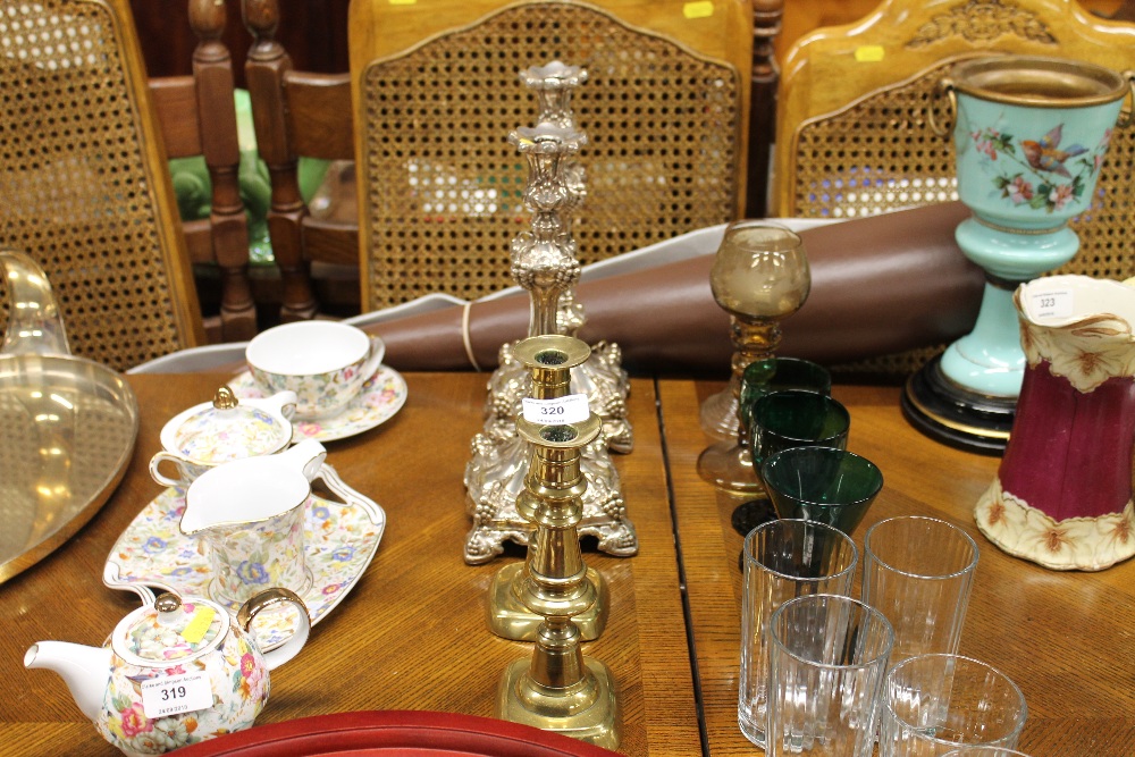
- Order the china saucer at x=193, y=572 and the floral teacup at x=314, y=364 by distance to the camera: which is closest?
- the china saucer
- distance from camera to the lidded sugar bowl at x=223, y=434?
- 3.9 feet
- Find the depth of the ornate silver candelabra at x=513, y=378.
- 4.1 feet
